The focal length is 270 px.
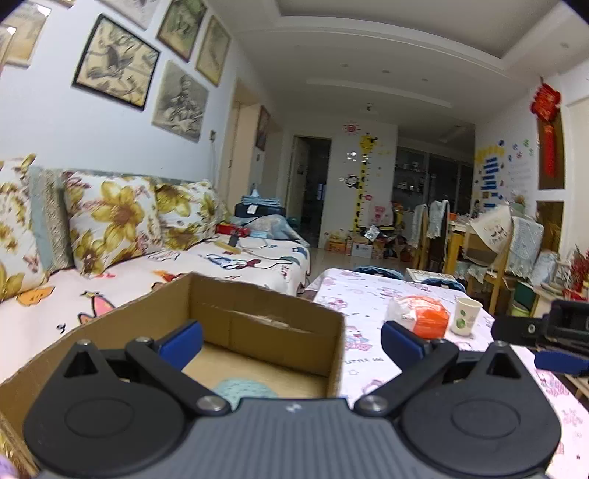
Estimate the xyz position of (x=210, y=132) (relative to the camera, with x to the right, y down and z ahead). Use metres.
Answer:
(-0.596, -0.915, 1.768)

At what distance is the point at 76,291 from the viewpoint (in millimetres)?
545

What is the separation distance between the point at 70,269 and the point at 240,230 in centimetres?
114.4

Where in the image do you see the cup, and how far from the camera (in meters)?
(465,314), 0.476 meters

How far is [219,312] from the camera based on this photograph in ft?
1.00

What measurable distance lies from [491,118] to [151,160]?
3.20 meters

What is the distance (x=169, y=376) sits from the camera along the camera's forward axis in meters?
0.07

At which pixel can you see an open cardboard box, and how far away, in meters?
(265, 324), 0.294 meters

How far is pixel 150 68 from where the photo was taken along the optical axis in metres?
1.00

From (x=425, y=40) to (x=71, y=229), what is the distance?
2.40 m

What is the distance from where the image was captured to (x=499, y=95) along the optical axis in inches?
67.03

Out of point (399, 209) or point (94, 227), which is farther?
point (399, 209)

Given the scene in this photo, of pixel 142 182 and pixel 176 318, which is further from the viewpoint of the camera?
pixel 142 182

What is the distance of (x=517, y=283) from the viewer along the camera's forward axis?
1.45 metres

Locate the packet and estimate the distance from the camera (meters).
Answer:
(423, 316), 0.453 meters

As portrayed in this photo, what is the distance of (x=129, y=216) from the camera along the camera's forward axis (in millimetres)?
808

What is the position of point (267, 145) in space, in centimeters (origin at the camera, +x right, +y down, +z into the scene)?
(-34.2, -155.3, 351.2)

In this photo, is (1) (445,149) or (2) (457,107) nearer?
(2) (457,107)

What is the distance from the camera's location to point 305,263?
5.015 ft

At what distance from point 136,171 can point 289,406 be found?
1.42 m
